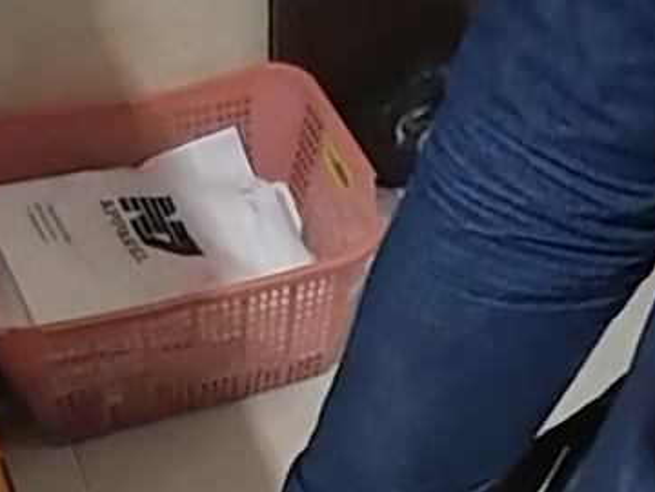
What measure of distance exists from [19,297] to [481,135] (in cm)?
115.3

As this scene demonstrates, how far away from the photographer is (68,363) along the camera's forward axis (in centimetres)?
136.3

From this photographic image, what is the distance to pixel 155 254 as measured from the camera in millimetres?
1492

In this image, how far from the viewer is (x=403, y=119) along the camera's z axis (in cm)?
163.2

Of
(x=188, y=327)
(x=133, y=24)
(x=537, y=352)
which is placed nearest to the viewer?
(x=537, y=352)

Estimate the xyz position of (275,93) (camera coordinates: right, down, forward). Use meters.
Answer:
(-0.082, -0.239, 1.606)

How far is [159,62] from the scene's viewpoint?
1.71m

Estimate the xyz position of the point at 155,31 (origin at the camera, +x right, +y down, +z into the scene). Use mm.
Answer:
(-279, -347, 1650)

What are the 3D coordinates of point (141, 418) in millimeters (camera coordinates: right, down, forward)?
(-275, 253, 1502)

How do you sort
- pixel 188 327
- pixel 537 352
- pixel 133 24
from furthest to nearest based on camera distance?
pixel 133 24 > pixel 188 327 > pixel 537 352

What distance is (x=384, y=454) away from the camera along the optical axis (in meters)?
0.42

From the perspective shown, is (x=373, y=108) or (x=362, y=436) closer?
(x=362, y=436)

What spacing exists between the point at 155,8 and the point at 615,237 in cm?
134.2

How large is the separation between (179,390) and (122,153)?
381 mm

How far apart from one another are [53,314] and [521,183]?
1.14 meters

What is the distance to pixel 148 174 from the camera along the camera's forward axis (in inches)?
62.58

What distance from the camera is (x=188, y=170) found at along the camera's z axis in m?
1.62

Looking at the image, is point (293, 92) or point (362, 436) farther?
point (293, 92)

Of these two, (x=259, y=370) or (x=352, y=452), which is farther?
(x=259, y=370)

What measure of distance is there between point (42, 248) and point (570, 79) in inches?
48.61

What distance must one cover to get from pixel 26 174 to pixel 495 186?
4.145 ft

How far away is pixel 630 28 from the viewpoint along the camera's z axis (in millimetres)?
314

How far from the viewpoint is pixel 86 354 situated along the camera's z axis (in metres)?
1.37
